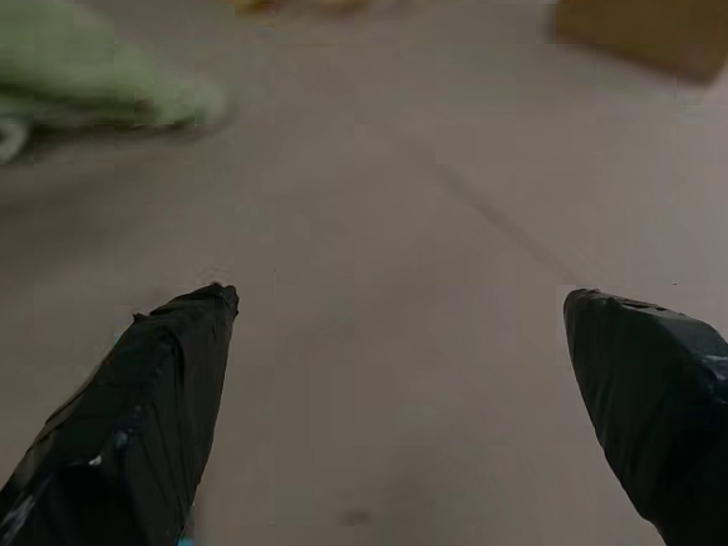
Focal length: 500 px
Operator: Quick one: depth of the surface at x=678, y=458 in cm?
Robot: 6.7 cm.
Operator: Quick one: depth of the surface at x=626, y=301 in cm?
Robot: 8.6 cm.
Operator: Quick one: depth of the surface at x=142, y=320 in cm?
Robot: 8.1 cm.
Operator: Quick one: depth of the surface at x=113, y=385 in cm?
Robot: 6.1 cm.
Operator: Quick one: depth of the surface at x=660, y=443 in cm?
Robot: 7.0 cm.
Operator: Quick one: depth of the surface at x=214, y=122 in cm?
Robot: 29.5 cm.
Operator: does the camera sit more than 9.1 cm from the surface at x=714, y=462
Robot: No.
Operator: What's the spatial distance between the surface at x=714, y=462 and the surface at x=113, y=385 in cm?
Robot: 7.8 cm.
